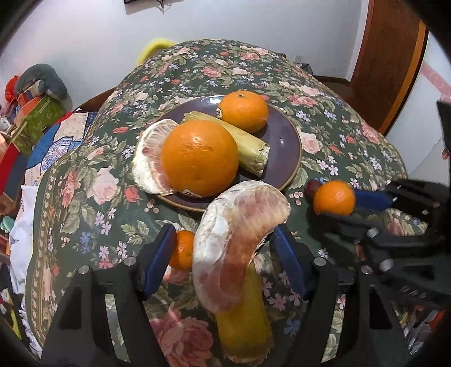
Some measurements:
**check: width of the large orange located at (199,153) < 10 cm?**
Yes.

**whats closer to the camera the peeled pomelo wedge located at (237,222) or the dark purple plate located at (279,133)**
The peeled pomelo wedge.

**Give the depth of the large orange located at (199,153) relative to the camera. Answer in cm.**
12.2 cm.

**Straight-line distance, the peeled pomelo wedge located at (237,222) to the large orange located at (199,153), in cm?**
5.4 cm.

